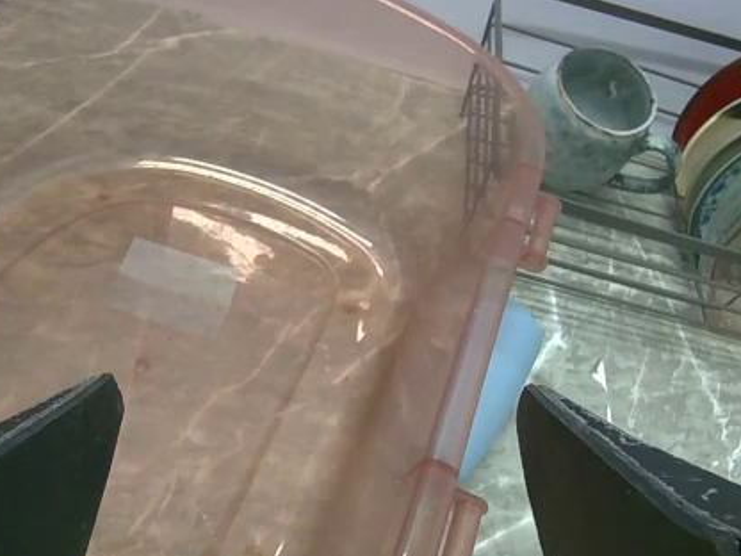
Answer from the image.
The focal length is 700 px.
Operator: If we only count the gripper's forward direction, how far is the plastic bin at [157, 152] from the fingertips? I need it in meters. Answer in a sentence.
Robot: The along-axis distance from the fingertips to the plastic bin at [157, 152] works out to 0.335 m.
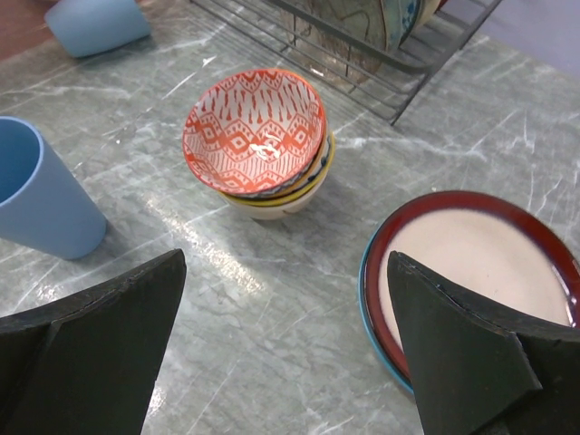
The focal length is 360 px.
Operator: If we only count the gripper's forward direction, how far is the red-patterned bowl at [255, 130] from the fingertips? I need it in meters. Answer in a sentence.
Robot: The along-axis distance from the fingertips to the red-patterned bowl at [255, 130] works out to 0.195 m.
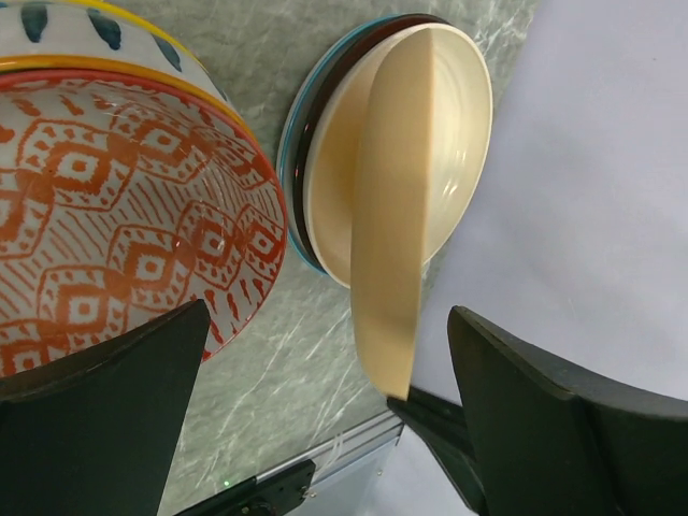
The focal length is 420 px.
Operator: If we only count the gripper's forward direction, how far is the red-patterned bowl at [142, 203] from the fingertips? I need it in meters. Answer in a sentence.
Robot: The along-axis distance from the fingertips to the red-patterned bowl at [142, 203] works out to 0.041 m.
